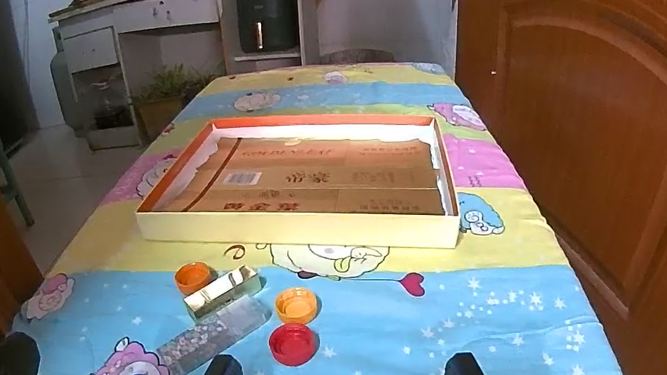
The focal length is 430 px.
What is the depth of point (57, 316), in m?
0.316
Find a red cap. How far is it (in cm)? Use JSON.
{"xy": [294, 345], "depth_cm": 29.4}
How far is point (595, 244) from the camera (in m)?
0.641
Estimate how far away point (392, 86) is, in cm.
72.9
